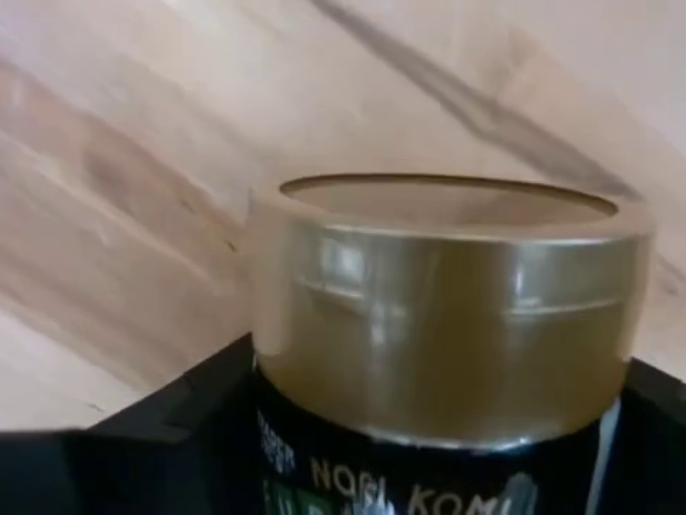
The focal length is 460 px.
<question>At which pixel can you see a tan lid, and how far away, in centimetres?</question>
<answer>(450, 308), 6.2 cm</answer>
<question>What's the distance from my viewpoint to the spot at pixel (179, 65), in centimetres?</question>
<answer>10.6</answer>
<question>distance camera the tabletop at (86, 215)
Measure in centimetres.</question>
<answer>11.3</answer>
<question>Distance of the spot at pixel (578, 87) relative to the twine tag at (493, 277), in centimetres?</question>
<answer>Not in frame.</answer>
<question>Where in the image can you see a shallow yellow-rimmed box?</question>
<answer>Not in the image.</answer>
